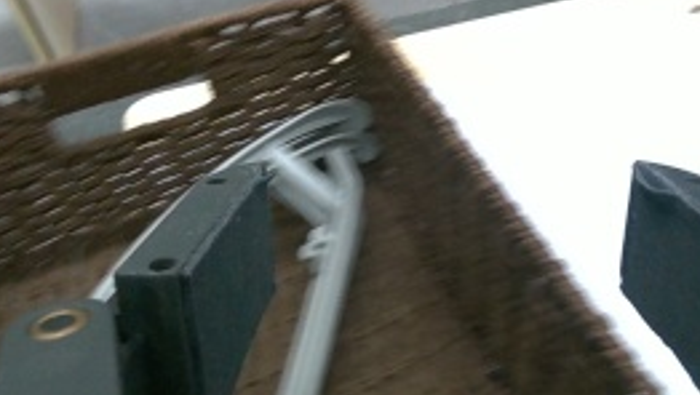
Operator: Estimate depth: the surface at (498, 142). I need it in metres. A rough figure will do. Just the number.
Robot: 0.41
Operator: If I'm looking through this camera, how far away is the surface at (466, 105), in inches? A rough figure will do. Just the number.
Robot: 17
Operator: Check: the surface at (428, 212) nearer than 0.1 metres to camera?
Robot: No.
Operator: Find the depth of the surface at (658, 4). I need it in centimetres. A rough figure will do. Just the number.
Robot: 55
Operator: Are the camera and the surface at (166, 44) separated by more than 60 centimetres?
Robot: No.
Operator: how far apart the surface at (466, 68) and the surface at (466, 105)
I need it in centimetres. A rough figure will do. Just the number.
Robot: 7
